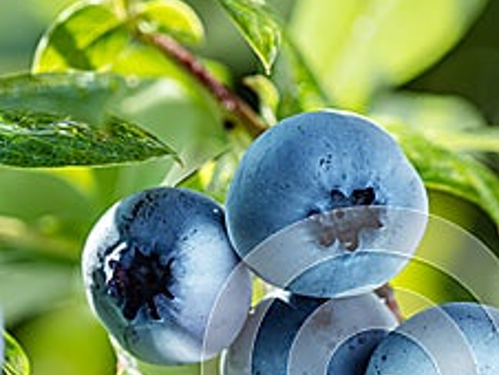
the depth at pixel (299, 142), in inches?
6.9
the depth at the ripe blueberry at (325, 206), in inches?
6.9
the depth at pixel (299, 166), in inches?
6.9
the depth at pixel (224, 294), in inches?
7.1
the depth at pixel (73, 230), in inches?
9.5
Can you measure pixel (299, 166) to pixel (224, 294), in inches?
0.5
